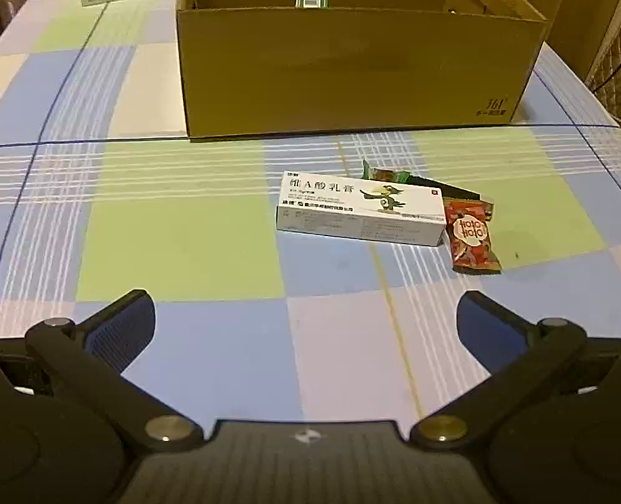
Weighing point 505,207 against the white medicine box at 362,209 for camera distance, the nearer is the white medicine box at 362,209.
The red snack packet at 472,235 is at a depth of 34.2 centimetres.
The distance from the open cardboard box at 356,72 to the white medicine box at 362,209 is 12.3 centimetres.
